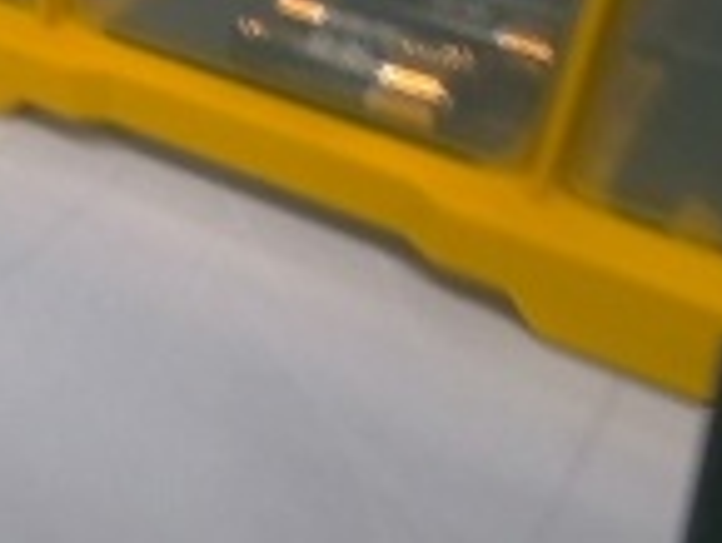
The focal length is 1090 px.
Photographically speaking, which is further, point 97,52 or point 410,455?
point 97,52

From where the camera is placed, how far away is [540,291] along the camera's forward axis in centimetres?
22.3

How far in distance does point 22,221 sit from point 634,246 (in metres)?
0.127

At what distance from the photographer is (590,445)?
0.695ft

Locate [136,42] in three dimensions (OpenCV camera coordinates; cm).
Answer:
(-5.2, -5.3, 25.1)

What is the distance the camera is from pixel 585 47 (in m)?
0.203

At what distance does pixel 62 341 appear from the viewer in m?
0.213

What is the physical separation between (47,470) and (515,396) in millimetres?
91

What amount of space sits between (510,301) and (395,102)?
0.158ft

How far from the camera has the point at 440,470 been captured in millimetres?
202

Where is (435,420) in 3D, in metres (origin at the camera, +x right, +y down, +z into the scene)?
(0.013, 0.028, 0.211)

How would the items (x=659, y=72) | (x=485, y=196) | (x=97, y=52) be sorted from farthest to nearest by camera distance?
(x=97, y=52) > (x=485, y=196) > (x=659, y=72)

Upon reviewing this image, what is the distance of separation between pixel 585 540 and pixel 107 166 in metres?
0.136

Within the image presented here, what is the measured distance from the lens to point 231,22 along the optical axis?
0.767 ft

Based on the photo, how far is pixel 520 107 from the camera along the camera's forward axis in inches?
8.52

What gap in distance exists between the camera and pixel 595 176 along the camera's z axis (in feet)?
0.718

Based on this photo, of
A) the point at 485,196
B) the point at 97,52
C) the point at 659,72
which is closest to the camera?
the point at 659,72

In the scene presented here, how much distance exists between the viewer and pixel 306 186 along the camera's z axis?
0.240m

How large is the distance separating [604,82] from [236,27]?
2.98 inches

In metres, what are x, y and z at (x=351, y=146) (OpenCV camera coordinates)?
(-0.003, -0.026, 0.232)

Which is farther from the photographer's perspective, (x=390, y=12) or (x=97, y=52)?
(x=97, y=52)

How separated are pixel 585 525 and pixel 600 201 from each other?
0.062m

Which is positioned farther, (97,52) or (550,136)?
(97,52)
